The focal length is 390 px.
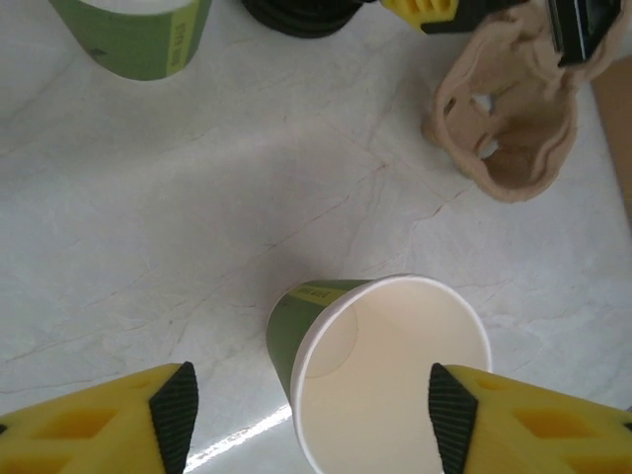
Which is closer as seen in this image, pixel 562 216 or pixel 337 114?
pixel 337 114

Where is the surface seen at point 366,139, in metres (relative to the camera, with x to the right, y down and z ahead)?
(0.039, -0.068, 0.268)

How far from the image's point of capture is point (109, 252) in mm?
216

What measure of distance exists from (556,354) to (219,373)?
277mm

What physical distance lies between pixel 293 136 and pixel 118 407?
0.680ft

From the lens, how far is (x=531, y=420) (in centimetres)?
7.0

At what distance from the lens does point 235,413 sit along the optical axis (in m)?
0.24

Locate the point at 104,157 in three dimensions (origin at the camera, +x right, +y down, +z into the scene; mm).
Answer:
(-116, -45, 216)

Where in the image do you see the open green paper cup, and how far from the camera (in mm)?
(380, 395), 214 mm

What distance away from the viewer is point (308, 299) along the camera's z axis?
0.19 meters

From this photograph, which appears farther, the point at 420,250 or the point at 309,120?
the point at 420,250

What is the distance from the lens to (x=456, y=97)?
288 mm

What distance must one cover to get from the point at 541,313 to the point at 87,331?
0.33m

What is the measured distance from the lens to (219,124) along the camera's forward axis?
0.776ft

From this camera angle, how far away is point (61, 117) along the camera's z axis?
0.21 metres

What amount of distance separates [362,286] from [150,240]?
0.14 metres

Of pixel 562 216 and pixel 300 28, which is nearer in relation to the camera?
pixel 300 28

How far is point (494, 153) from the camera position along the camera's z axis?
0.29 meters
